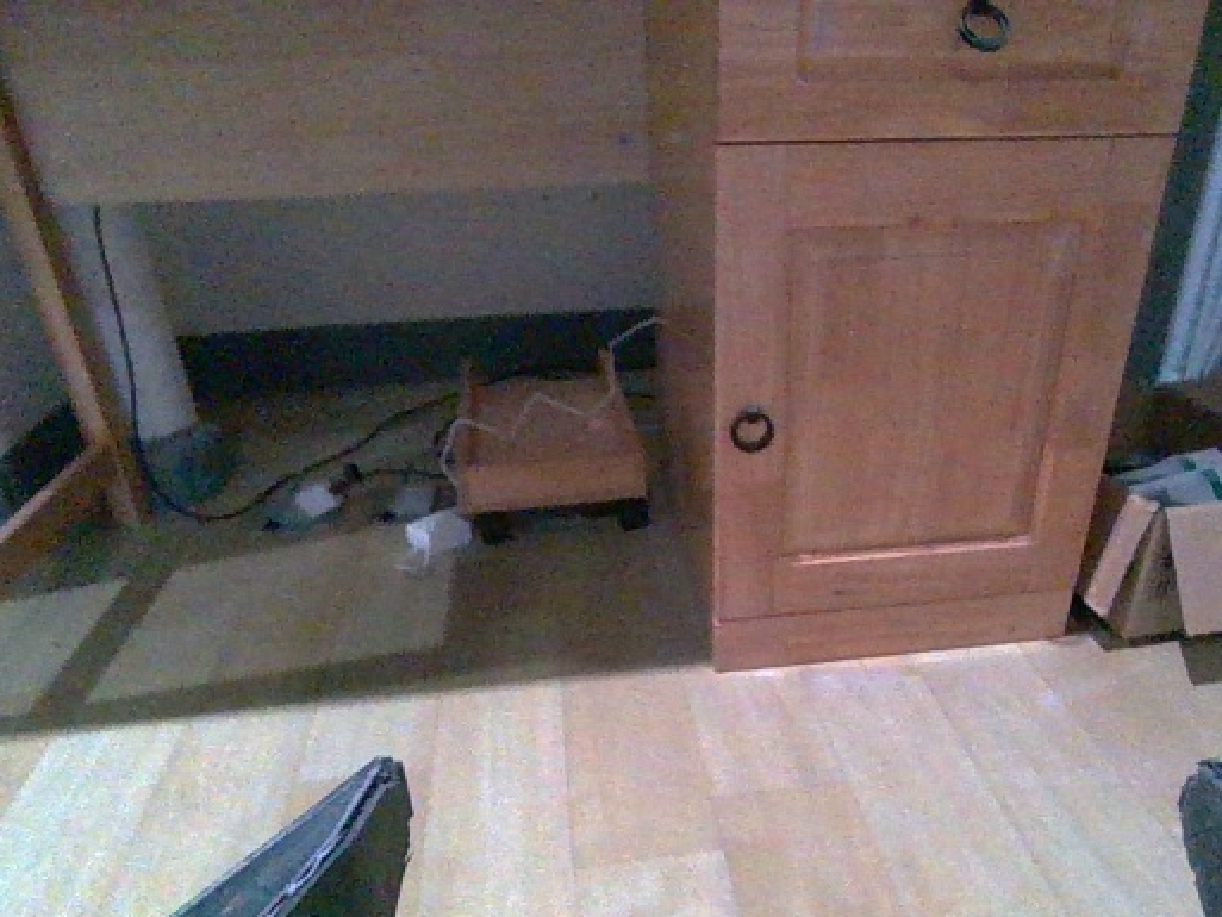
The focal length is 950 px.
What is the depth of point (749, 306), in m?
0.828
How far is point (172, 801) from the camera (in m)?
0.879
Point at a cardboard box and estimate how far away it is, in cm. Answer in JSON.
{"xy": [1182, 549], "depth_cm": 92.9}
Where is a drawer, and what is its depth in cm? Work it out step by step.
Location: (813, 70)
Opposite edges: (720, 70), (1189, 70)
Apparent span = 1189 − 720 = 469 px
Physical span ≈ 39.7 cm
Depth = focal length × physical span / apparent span = 950 × 39.7 / 469 = 80.4 cm
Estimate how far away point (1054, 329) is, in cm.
84.5
